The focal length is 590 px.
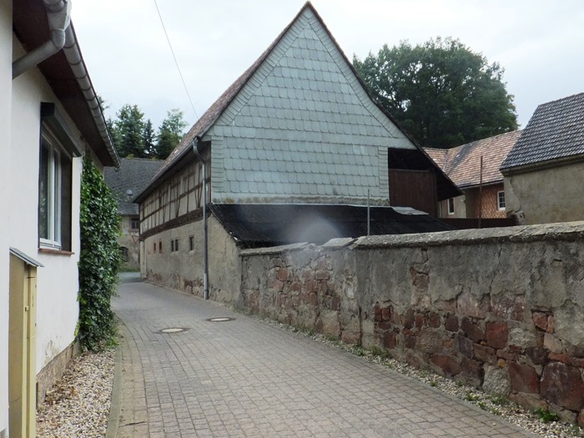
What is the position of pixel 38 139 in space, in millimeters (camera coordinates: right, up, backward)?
(-2385, 747, -5544)

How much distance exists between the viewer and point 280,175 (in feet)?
61.4

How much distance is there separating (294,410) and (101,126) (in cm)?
445

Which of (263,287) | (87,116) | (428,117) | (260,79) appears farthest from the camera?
(428,117)

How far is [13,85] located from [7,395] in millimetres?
2397

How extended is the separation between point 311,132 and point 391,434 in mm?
15426

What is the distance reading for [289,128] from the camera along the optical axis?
62.4 feet

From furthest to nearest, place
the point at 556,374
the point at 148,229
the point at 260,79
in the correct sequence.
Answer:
1. the point at 148,229
2. the point at 260,79
3. the point at 556,374

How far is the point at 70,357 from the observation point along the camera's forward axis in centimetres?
750

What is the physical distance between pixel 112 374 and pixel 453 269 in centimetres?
421

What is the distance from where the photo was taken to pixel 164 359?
8120 millimetres

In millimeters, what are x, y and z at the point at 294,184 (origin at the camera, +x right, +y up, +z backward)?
(68, 1105, -18902)

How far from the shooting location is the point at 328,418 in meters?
5.13

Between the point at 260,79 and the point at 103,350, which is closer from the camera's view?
the point at 103,350

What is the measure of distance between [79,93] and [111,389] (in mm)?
3197

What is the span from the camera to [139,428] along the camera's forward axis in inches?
196

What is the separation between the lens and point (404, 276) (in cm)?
705

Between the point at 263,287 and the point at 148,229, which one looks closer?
the point at 263,287

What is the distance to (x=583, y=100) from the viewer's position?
2139 cm

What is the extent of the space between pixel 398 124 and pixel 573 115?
630 centimetres

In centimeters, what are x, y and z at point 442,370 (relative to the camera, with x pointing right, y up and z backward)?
(161, -163, -627)

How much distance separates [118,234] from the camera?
397 inches
